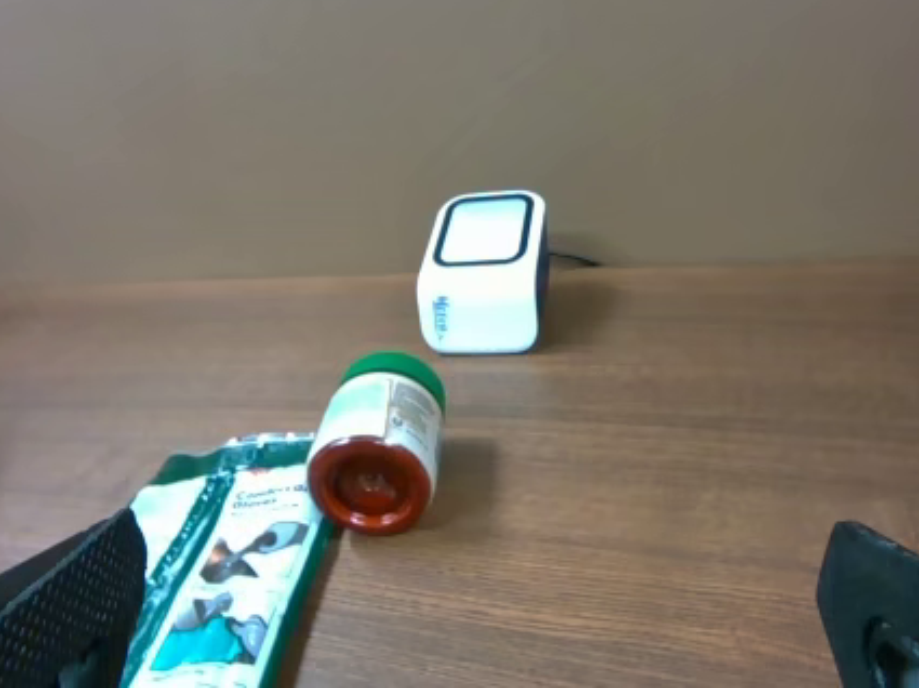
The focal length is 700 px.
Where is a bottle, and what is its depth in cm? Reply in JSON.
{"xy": [375, 448], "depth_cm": 33.6}
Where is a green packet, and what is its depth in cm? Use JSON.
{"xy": [236, 528], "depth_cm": 36.0}
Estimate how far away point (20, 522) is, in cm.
42.1
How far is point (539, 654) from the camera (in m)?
0.287
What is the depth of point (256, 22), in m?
0.613
